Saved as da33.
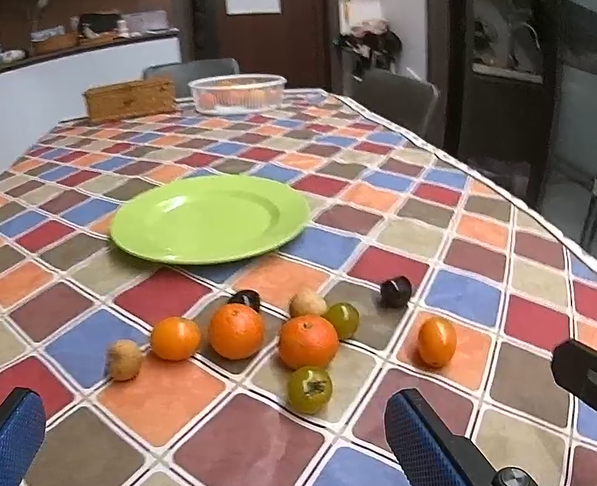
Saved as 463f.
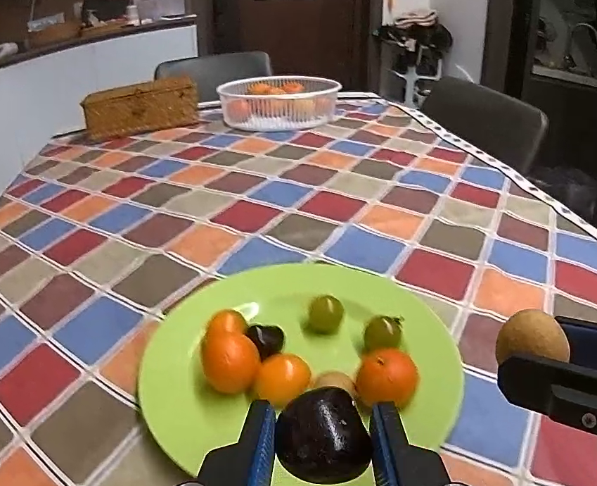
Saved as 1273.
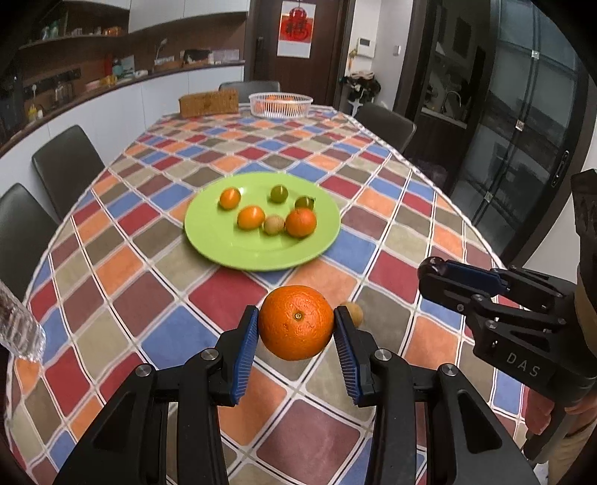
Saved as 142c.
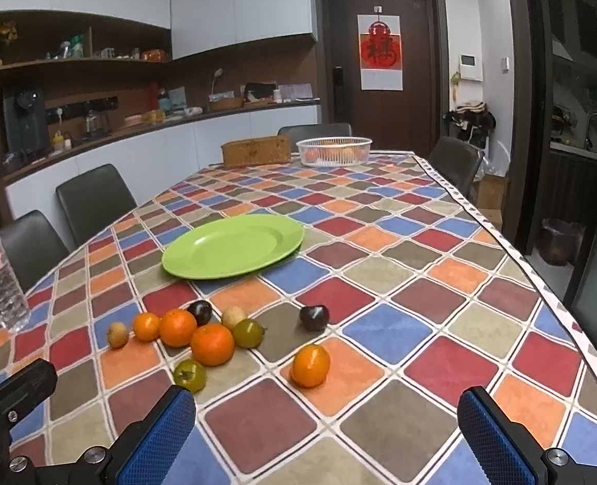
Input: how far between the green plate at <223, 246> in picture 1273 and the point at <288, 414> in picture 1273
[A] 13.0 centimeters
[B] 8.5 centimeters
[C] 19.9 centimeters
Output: [C] 19.9 centimeters
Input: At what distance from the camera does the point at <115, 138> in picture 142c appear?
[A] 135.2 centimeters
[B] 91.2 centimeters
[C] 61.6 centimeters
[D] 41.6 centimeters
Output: [A] 135.2 centimeters
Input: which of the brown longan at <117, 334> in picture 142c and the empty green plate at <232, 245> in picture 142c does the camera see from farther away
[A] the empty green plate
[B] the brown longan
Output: [A] the empty green plate
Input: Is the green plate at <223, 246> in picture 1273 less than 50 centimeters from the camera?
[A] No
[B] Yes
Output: [B] Yes
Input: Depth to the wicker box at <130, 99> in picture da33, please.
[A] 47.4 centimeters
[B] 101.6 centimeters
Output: [B] 101.6 centimeters
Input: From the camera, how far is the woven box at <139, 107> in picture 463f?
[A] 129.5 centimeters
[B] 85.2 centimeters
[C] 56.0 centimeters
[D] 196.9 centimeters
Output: [B] 85.2 centimeters
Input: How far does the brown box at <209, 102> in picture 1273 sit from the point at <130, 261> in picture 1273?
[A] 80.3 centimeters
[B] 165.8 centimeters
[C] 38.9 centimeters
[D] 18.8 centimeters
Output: [A] 80.3 centimeters
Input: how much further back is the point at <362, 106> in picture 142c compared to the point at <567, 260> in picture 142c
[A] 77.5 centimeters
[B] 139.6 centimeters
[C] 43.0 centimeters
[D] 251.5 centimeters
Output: [A] 77.5 centimeters
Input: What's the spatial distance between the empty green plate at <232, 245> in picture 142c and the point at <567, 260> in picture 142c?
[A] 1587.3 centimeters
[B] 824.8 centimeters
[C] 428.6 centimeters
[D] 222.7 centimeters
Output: [D] 222.7 centimeters
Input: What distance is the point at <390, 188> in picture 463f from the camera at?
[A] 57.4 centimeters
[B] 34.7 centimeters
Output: [A] 57.4 centimeters
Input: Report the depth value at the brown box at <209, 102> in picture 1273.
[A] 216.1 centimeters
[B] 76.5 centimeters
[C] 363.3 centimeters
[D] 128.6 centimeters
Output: [B] 76.5 centimeters
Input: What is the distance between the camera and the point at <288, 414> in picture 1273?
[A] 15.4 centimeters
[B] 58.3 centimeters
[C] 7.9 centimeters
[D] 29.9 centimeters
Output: [A] 15.4 centimeters
